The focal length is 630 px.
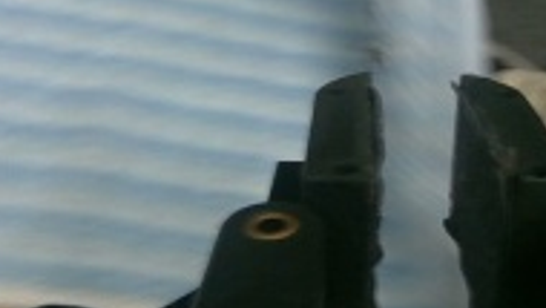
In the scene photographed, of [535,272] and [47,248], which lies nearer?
[535,272]

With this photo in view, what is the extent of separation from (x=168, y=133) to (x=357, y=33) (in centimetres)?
10.6

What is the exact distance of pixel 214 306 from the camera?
0.209 ft

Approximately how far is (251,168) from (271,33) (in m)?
0.073

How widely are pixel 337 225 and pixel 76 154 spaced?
207 millimetres

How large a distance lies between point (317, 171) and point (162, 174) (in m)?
0.194

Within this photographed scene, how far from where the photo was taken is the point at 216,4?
0.307 m

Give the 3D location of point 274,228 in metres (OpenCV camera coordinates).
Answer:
(0.000, 0.009, 0.078)

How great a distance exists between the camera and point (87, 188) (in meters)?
0.262

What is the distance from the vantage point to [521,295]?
0.080 meters

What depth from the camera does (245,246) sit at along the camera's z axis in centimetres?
7.2

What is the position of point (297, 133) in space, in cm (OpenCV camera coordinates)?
(1.2, -0.9, 28.1)

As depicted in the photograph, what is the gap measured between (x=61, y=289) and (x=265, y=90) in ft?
0.381

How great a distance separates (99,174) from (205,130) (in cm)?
4.6

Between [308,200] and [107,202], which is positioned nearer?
[308,200]

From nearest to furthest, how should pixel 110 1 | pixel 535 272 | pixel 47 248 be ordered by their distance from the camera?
pixel 535 272
pixel 47 248
pixel 110 1

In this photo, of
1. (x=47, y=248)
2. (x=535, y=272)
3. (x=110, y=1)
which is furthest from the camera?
(x=110, y=1)

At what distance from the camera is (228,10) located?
1.005ft

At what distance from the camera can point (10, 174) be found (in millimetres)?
261

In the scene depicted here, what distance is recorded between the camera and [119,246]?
253 millimetres

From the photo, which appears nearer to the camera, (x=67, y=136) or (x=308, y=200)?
(x=308, y=200)

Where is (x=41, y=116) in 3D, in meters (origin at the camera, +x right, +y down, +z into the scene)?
(-0.095, -0.016, 0.274)

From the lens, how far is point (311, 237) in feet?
0.238
